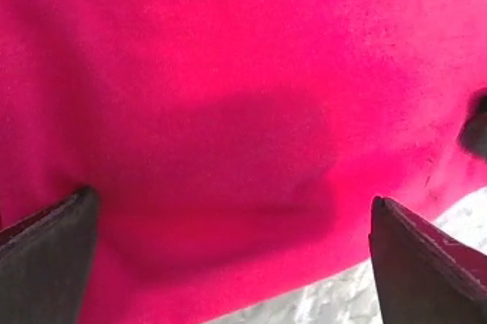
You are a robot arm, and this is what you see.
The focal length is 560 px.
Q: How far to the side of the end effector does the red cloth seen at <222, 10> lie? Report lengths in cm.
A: left: 0.2 centimetres
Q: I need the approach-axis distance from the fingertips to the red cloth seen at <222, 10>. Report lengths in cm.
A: approx. 3.6 centimetres
